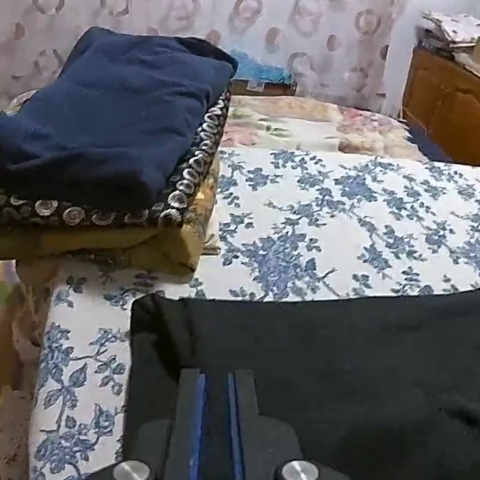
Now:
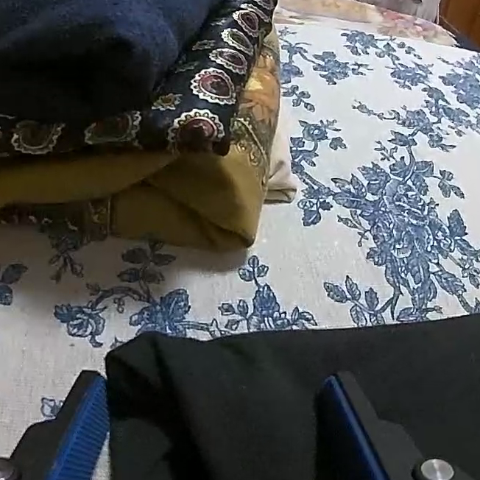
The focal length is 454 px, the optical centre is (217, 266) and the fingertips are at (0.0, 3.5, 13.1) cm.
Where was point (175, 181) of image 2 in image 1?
[160, 241]
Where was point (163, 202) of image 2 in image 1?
[154, 251]
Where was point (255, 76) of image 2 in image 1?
[201, 191]
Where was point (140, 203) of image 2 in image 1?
[143, 251]
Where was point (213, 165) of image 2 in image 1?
[177, 234]
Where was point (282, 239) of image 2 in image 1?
[210, 271]
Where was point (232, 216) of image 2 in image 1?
[186, 258]
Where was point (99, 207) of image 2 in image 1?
[124, 252]
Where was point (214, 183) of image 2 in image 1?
[178, 243]
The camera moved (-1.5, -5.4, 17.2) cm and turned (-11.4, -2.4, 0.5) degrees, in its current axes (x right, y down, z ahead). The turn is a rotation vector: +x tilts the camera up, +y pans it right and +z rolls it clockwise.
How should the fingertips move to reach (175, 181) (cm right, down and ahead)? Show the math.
Match in image 1: (160, 241)
Lens distortion: small
Corrected for the turn = (160, 241) rotated by (11.4, 2.4, -0.5) degrees = (177, 149)
Parallax in y = 149 − 181 = -32 px
Pixels from centre = 149 − 266 = -117 px
Depth = (focal length × move down − pixels from centre × move ahead) / parallax = (454 × (-5.4) − (-117) × 17.2) / (-32) = (-2451.6 − (-2012.4)) / (-32) = -439.2 / (-32) = 13.7 cm
Right of the camera = (x − centre x) × depth / focal length = (175 − 217) × 13.7 / 454 = -1.3 cm
Down from the camera = (y − centre y) × depth / focal length = (181 − 266) × 13.7 / 454 = -2.6 cm
Offset = (right, down, depth) − fingertips = (-1.3, -2.6, 13.7) − (0.0, 3.5, 13.1) = (-1.3, -6.1, 0.6) cm
Between the fingers? no
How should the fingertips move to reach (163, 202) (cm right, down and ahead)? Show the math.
Match in image 1: (154, 251)
Lens distortion: small
Corrected for the turn = (154, 251) rotated by (11.4, 2.4, -0.5) degrees = (171, 160)
Parallax in y = 160 − 202 = -42 px
Pixels from centre = 160 − 266 = -106 px
Depth = (focal length × move down − pixels from centre × move ahead) / parallax = (454 × (-5.4) − (-106) × 17.2) / (-42) = (-2451.6 − (-1823.2)) / (-42) = -628.4 / (-42) = 15.0 cm
Right of the camera = (x − centre x) × depth / focal length = (163 − 217) × 15.0 / 454 = -1.8 cm
Down from the camera = (y − centre y) × depth / focal length = (202 − 266) × 15.0 / 454 = -2.1 cm
Offset = (right, down, depth) − fingertips = (-1.8, -2.1, 15.0) − (0.0, 3.5, 13.1) = (-1.8, -5.6, 1.9) cm
Between the fingers? no
